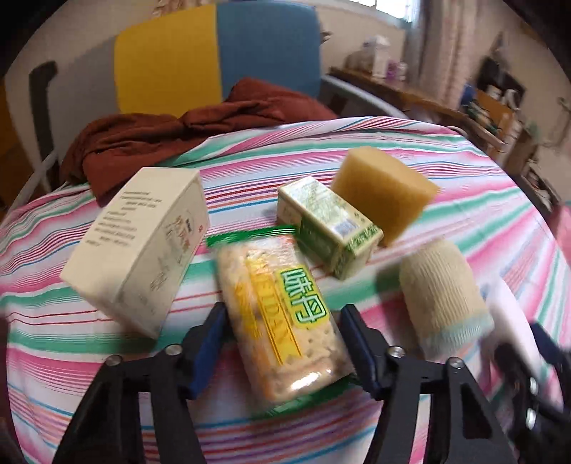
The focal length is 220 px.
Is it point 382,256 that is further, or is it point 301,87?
point 301,87

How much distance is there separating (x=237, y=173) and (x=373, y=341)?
0.616 ft

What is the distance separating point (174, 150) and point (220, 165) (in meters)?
0.057

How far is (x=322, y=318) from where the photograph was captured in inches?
3.97

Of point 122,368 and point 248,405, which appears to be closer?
point 122,368

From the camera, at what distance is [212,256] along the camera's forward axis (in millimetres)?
147

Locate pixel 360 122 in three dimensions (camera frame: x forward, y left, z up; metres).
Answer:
(0.265, -0.111, 0.183)

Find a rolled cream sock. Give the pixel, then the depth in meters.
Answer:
(443, 296), 0.094 meters

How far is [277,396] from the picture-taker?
77 millimetres

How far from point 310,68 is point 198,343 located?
2.923ft

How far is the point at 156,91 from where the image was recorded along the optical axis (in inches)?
19.81

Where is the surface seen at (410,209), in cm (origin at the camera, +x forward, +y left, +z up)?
(13.1, -8.8, 2.7)

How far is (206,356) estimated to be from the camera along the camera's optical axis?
0.079 metres

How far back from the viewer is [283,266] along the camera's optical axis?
4.65 inches

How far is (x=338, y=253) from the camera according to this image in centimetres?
13.0

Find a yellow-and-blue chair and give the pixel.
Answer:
(214,54)

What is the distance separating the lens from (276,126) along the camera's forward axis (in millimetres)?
255

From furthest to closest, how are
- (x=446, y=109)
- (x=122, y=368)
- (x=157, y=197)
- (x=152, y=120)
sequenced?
1. (x=446, y=109)
2. (x=152, y=120)
3. (x=157, y=197)
4. (x=122, y=368)

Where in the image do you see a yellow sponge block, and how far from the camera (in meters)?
[382,193], 0.135 meters

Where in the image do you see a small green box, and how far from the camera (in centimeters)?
(328, 228), 12.8 centimeters

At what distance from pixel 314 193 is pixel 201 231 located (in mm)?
84

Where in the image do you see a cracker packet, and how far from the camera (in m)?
(282, 314), 0.100 m
